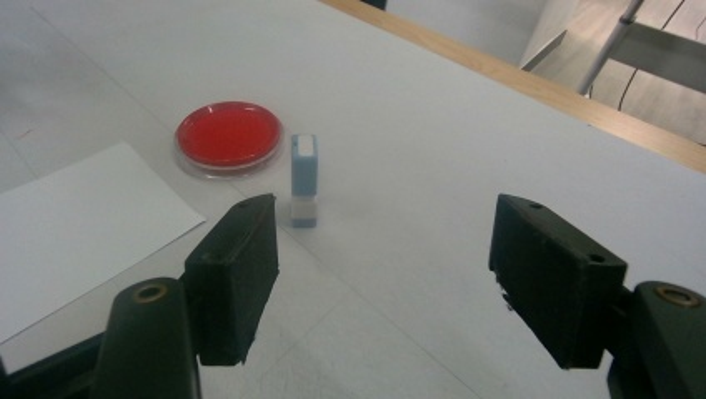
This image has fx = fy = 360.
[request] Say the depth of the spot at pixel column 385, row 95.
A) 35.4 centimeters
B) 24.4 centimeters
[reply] A)
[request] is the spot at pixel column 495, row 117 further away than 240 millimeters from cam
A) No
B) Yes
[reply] B)
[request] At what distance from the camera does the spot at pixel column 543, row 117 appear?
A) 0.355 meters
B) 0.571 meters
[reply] A)
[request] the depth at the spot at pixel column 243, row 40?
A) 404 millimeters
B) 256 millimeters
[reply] A)
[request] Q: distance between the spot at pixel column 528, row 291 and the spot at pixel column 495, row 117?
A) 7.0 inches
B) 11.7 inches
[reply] B)
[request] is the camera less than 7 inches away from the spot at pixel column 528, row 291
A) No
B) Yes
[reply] B)
